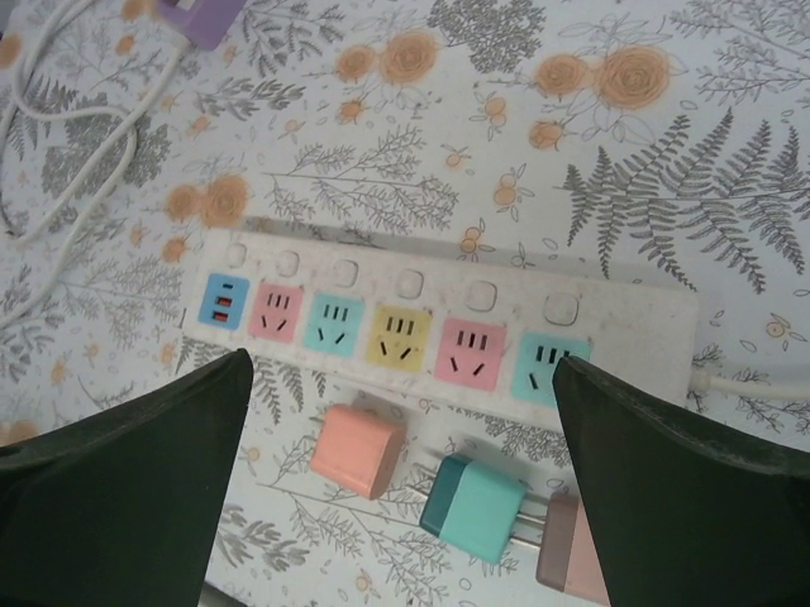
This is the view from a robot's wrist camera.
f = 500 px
Operator: Switching sharp focus from the purple power strip to the teal plug, should the focus distance move farther or nearer?
Robot: Nearer
Operator: In the camera image, which way should you not move to go from the teal plug toward the purple power strip, left or right?
Robot: Right
Operator: Ignoring the half of the frame that the purple power strip is in, which half remains to look at, left or right?
Robot: Right
